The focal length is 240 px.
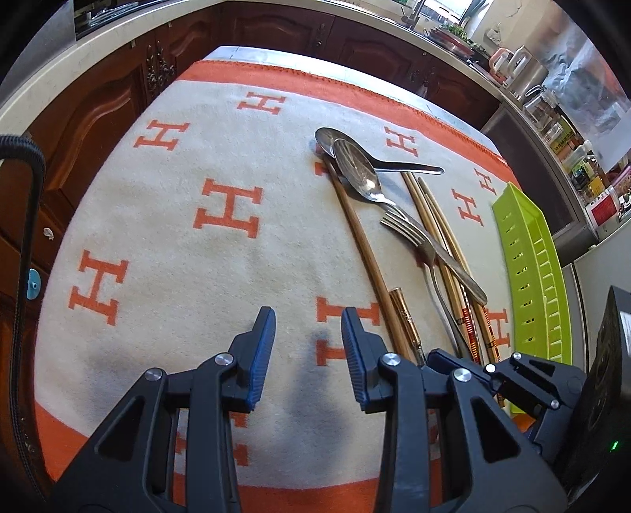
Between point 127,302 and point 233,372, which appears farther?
point 127,302

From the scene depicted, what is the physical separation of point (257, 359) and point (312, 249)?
99mm

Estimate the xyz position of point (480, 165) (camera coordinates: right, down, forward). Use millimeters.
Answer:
(298, -142, 328)

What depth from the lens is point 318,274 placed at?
16.2 centimetres

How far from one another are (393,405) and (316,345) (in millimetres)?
87

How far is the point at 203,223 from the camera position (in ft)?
0.513

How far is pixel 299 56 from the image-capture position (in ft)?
1.149

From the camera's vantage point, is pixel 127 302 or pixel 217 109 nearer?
pixel 127 302

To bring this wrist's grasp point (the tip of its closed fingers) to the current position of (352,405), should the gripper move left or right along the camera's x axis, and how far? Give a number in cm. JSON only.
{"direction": "right", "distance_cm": 2.8}

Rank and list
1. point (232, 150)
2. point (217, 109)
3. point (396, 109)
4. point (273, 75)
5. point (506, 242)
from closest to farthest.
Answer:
point (232, 150), point (217, 109), point (506, 242), point (273, 75), point (396, 109)

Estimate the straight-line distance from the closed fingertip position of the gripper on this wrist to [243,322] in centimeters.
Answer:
4.0

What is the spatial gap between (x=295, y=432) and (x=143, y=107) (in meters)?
0.536

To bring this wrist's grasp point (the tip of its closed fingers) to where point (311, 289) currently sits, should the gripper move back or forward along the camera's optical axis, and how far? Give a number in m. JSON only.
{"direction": "forward", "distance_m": 0.026}

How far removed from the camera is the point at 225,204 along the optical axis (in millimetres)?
167

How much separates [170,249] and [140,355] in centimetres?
7.3

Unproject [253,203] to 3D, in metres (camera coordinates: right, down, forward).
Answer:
(-0.041, -0.032, 0.174)

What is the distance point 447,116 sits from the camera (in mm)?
404

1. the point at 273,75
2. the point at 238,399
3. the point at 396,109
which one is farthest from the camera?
the point at 396,109

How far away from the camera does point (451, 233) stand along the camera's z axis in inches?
8.33

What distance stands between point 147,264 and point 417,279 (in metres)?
0.200

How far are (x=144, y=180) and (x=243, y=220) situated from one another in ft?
0.309

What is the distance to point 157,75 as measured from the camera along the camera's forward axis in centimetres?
31.9

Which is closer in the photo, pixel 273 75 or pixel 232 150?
pixel 232 150

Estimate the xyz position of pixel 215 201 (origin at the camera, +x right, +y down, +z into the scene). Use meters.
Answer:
(-0.069, -0.034, 0.166)

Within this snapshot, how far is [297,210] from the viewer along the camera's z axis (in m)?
0.181

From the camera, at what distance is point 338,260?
0.171m

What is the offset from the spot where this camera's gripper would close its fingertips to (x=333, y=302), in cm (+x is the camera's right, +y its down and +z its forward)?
(1.6, 0.1, 2.5)
